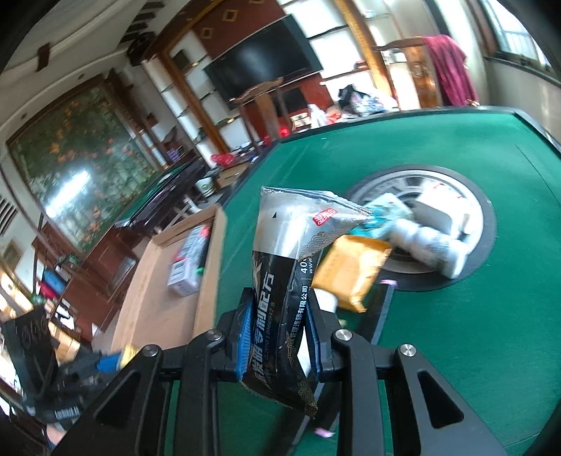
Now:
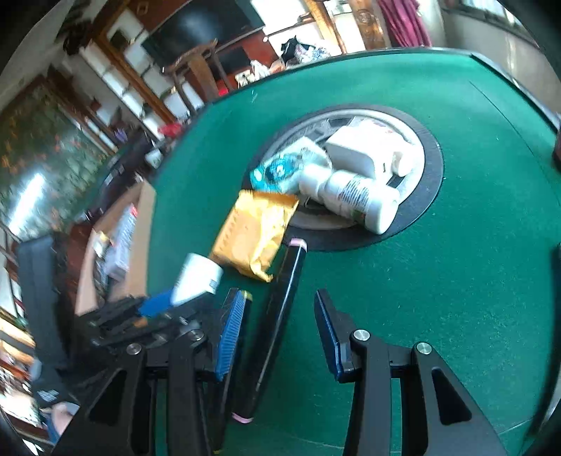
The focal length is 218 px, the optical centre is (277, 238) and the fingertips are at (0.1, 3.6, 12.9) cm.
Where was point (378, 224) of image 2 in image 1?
[453, 271]
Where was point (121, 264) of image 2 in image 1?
[188, 280]
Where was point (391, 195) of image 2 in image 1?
[464, 249]
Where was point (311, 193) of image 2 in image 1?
[400, 242]
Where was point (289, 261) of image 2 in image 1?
[380, 297]
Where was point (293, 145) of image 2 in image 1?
[380, 198]
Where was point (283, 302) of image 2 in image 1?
[378, 329]
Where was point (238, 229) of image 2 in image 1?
[339, 266]
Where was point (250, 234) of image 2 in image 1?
[350, 271]
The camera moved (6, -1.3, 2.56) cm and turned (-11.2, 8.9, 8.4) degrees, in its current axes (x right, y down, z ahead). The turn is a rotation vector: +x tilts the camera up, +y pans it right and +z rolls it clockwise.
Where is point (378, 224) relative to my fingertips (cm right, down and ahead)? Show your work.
Same point in image 1: (453, 271)
Lens distortion: too large to triangulate
Depth by eye ≈ 13.7 cm
Right of the camera ≈ 6.9 cm
Down from the camera ≈ -1.0 cm
Offset = (right, down, depth) - fingertips = (6.9, -1.0, 13.7) - (0.1, 3.6, 12.9) = (6.8, -4.6, 0.8) cm
Would the fingertips close on that exact spot? no
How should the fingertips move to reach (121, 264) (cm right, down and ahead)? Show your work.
Same point in image 1: (188, 280)
Lens distortion: too large to triangulate
Depth by eye ≈ 26.0 cm
Right of the camera ≈ -23.1 cm
Down from the camera ≈ 3.8 cm
Offset = (right, down, depth) - fingertips = (-23.1, 3.8, 26.0) - (0.1, 3.6, 12.9) = (-23.2, 0.2, 13.1) cm
Would the fingertips close on that exact spot? no
